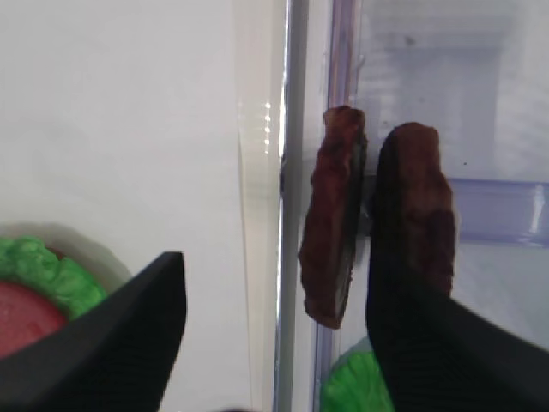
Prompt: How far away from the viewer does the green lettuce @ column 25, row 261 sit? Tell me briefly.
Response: Looks like 229 mm.

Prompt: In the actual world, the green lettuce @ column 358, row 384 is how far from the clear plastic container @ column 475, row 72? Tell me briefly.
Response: Straight line: 177 mm.

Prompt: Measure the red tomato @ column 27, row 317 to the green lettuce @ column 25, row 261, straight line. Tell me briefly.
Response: Roughly 29 mm.

